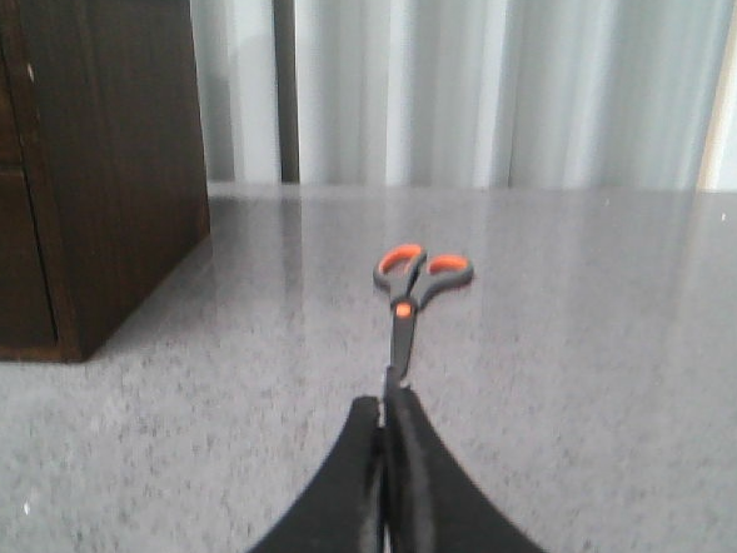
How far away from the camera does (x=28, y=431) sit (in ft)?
1.00

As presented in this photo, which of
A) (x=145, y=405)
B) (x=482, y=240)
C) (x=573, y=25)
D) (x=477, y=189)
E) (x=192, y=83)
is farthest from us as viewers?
(x=477, y=189)

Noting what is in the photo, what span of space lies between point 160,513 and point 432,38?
1.978 ft

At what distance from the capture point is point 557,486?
272 millimetres

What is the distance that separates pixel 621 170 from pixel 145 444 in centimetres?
66.1

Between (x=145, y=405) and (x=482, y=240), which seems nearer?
(x=145, y=405)

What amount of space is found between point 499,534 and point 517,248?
0.52 meters

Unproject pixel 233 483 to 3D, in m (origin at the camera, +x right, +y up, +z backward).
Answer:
(-0.059, -0.090, -0.272)

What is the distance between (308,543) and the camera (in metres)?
0.07

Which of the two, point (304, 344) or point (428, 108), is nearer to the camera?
point (304, 344)

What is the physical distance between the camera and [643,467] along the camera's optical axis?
28.4cm

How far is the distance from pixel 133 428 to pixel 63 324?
0.09m

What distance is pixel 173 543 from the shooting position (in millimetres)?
241

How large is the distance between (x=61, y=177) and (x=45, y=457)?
144 mm

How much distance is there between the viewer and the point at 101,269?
38.1 centimetres

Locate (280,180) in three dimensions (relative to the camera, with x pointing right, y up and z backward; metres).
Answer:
(-0.112, 0.123, -0.789)

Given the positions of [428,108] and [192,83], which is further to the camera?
[428,108]

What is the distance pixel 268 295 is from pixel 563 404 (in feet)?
0.74

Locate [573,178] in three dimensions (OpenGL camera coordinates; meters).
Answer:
(0.257, 0.123, -0.771)

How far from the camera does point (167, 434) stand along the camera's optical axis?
0.992 feet

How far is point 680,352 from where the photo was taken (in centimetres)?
38.6

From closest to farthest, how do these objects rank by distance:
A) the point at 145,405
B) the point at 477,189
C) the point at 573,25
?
the point at 145,405
the point at 573,25
the point at 477,189

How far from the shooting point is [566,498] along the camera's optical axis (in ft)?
0.87
